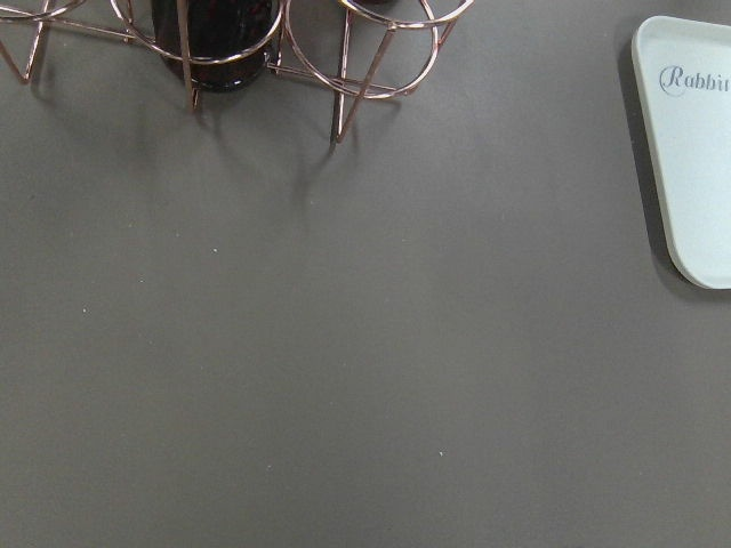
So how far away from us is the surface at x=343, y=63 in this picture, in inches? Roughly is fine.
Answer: approximately 14 in
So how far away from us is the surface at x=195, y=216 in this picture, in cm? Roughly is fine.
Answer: approximately 31 cm
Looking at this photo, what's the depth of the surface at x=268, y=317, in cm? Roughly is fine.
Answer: approximately 31 cm
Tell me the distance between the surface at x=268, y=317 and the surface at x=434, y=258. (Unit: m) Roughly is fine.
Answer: approximately 0.11 m
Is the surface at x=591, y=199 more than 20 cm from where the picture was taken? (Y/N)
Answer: Y
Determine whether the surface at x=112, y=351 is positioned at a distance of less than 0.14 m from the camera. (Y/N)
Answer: N
